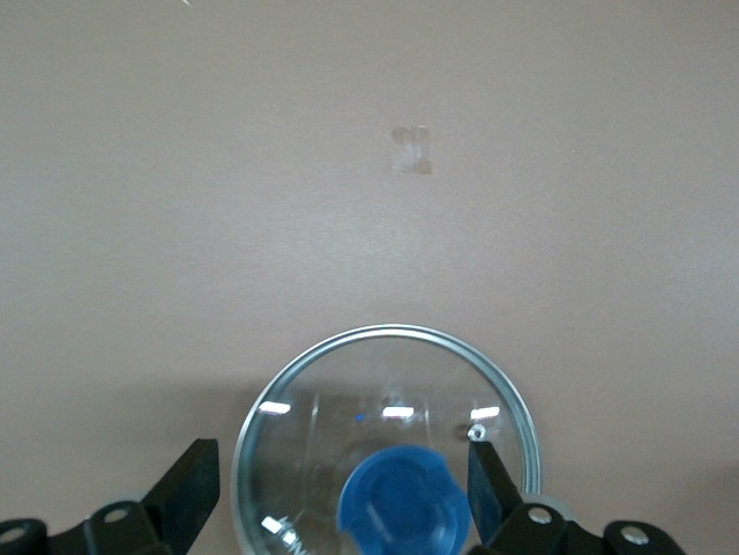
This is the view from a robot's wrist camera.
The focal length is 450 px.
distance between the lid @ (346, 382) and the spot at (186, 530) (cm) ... 13.3
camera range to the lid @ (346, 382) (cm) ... 25.2
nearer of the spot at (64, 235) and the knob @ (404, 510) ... knob @ (404, 510)
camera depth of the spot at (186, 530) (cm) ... 12.5
